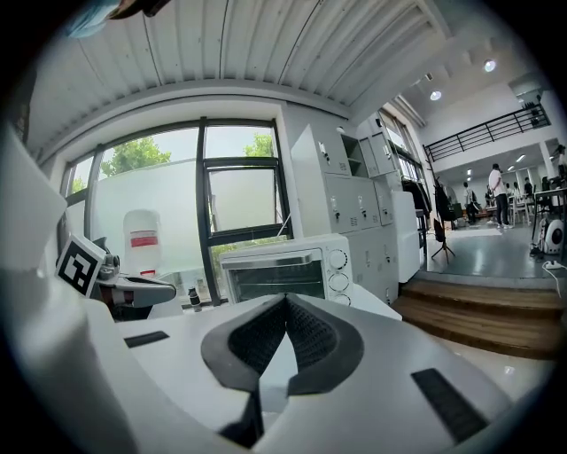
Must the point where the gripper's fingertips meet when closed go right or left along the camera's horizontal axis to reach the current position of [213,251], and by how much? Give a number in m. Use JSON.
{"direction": "left", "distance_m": 0.738}

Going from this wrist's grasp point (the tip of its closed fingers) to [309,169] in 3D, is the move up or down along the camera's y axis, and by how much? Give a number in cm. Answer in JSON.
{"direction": "up", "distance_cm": 52.1}

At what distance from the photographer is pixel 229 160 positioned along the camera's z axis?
1351 millimetres

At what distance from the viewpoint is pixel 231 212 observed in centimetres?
144.5

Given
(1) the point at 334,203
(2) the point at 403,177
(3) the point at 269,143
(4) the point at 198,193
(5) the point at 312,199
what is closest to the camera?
(1) the point at 334,203

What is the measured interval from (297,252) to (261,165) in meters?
1.43

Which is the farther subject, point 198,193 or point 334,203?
point 198,193

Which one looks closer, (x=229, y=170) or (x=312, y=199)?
(x=312, y=199)

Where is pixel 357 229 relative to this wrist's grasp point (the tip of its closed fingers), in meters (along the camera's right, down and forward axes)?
(0.556, -0.046, 0.851)

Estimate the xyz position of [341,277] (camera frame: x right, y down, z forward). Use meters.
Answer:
(0.144, 0.129, 0.322)

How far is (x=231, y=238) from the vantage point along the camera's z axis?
51.12 inches

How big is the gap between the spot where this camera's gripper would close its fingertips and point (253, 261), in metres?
0.27

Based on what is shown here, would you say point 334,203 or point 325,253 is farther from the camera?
point 334,203

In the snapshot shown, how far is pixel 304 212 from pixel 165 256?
1.48 meters

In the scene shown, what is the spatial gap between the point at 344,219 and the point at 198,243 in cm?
135.9

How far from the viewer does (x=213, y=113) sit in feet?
4.05

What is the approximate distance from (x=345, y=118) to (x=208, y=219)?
2.52 m

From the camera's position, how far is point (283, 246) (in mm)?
375

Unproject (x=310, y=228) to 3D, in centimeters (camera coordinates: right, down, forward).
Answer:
(21.0, 0.1, 112.8)

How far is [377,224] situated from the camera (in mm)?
1054

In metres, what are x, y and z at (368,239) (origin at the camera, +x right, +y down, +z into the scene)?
(0.683, 0.095, 0.998)

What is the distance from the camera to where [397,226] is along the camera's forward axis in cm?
116.9

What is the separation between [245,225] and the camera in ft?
4.91

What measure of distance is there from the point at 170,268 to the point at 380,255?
80.76 inches

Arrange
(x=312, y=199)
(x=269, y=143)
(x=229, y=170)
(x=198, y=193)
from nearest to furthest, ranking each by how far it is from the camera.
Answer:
(x=312, y=199) → (x=198, y=193) → (x=229, y=170) → (x=269, y=143)

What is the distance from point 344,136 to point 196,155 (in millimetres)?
1556

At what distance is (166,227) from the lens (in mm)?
1112
